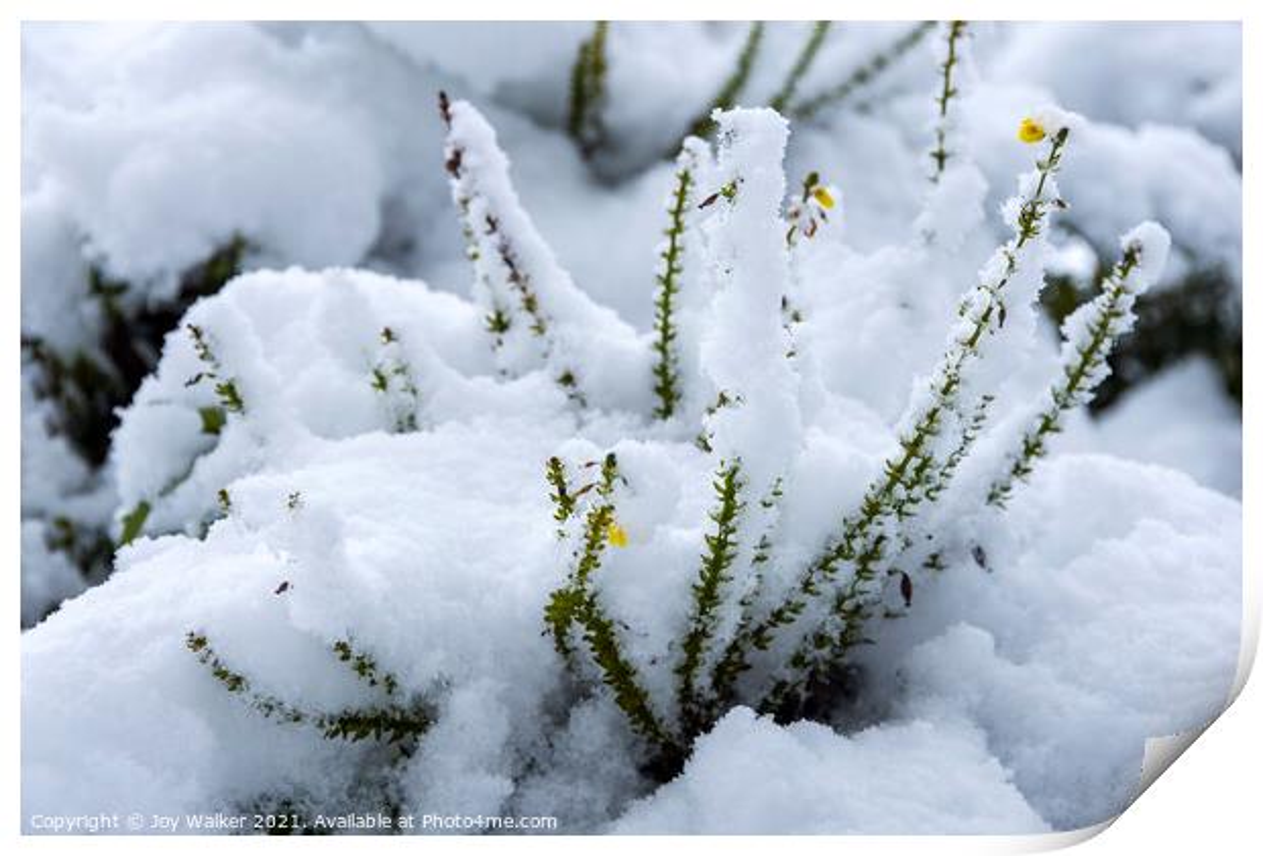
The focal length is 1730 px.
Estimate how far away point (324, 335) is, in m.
0.615
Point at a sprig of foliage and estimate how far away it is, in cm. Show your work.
Location: (897, 475)
Endpoints: (775, 691), (1068, 133)
Size in pixels = √((1068 - 775)² + (691 - 133)²) = 630 px
True size ≈ 19.0 cm
Distance from the camera = focal length · true size / size in pixels = 1730 · 19.0 / 630 = 52.2 cm
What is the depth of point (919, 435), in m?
0.504
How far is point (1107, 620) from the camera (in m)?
0.569
